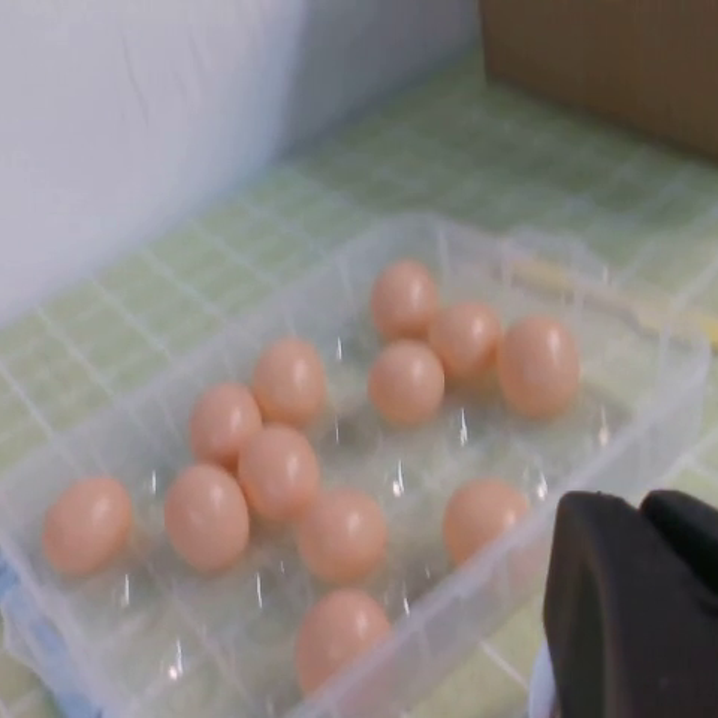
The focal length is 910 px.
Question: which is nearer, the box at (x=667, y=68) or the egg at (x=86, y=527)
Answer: egg

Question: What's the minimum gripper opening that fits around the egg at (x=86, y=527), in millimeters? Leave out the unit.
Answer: 54

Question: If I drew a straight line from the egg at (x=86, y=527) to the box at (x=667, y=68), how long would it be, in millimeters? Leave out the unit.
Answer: 510

